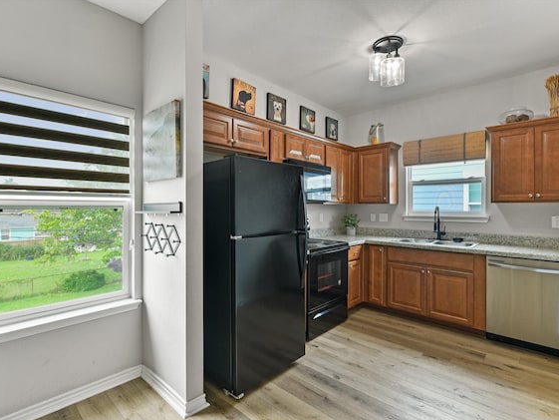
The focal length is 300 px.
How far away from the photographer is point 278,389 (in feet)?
7.02

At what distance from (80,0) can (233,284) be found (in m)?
2.17

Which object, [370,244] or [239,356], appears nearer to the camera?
[239,356]

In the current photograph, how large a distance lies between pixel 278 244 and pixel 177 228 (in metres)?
0.77

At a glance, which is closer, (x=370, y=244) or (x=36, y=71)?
(x=36, y=71)

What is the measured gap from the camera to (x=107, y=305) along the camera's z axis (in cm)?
212

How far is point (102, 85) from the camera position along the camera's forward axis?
210 cm

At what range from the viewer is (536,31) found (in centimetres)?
247

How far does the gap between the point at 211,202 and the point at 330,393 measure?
159 centimetres

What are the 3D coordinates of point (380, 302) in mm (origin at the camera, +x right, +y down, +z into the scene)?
(1238, 1143, 3703)

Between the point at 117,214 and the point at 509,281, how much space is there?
138 inches

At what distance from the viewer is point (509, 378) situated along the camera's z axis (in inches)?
91.0

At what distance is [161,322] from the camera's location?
6.85ft

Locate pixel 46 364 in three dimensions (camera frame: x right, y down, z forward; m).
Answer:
(-1.47, 0.97, 1.84)

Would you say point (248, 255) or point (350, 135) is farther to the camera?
point (350, 135)

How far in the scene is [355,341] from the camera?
9.52ft

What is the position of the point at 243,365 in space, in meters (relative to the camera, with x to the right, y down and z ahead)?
(-0.25, 1.08, 2.06)

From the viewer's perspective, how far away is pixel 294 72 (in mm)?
3183

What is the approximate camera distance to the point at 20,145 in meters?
1.77

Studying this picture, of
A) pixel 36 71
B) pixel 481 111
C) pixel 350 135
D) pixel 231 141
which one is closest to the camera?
pixel 36 71

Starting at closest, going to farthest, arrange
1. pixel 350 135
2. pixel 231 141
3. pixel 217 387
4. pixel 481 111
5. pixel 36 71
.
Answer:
pixel 36 71 < pixel 217 387 < pixel 231 141 < pixel 481 111 < pixel 350 135

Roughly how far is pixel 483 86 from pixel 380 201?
1.73 metres

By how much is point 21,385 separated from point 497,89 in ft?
16.3
